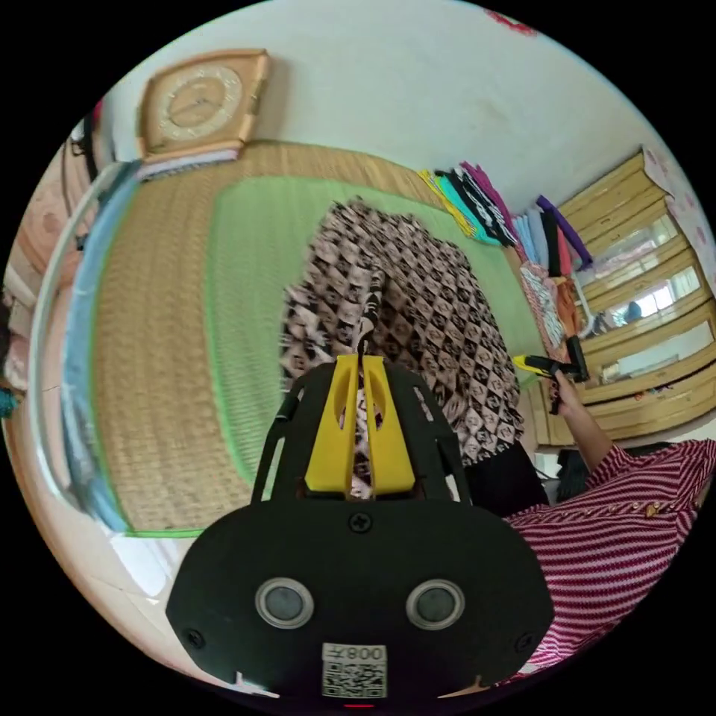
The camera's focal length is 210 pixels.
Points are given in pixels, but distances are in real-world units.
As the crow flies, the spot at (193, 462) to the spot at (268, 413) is 131mm.
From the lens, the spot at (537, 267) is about 807mm away.
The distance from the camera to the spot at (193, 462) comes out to 208mm.
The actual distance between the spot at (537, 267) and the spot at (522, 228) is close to 265mm.
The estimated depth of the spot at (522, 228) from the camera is 835mm.
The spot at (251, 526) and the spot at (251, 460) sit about 241mm from each other.
